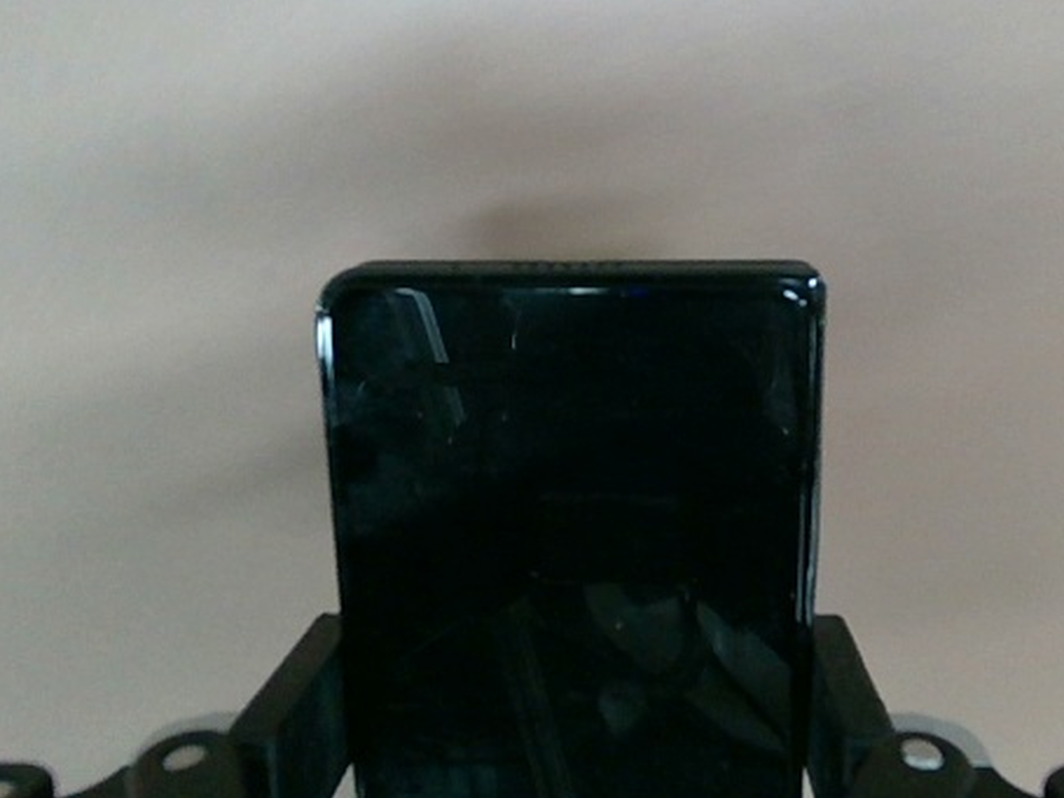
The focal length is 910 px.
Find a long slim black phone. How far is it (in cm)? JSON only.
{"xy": [574, 443], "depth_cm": 13.1}
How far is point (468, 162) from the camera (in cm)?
20.9
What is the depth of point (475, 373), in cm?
12.9
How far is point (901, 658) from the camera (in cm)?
27.2
